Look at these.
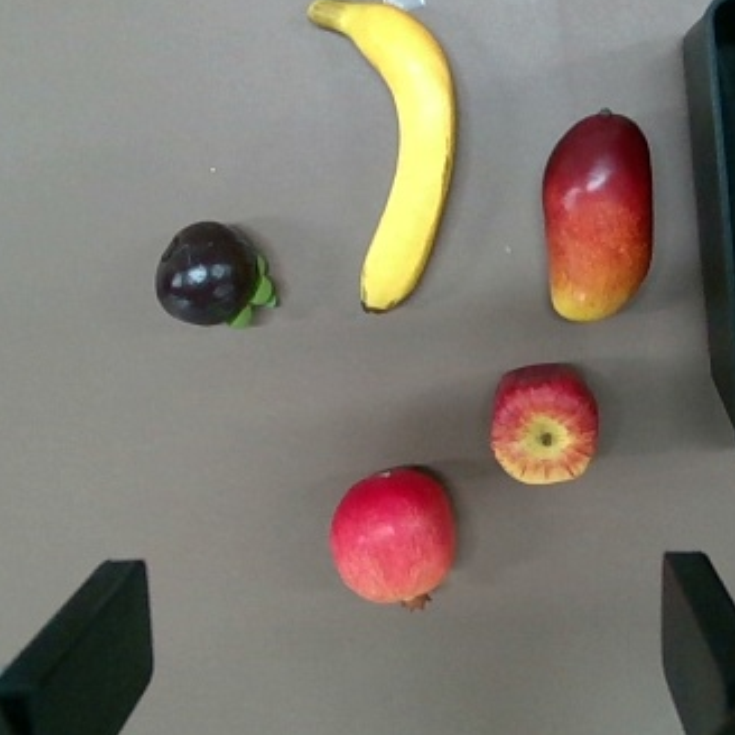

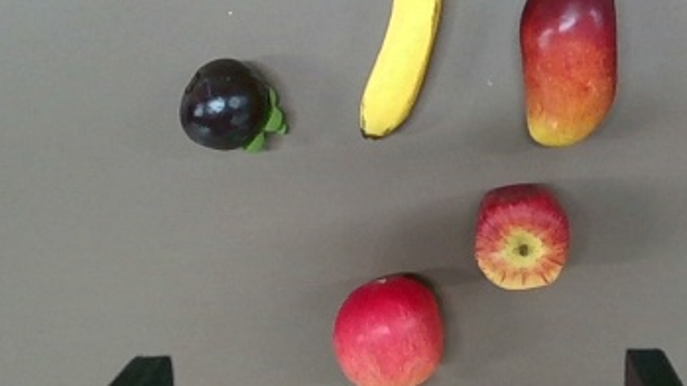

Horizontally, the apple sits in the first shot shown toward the right.
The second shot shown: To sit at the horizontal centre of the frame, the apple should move left.
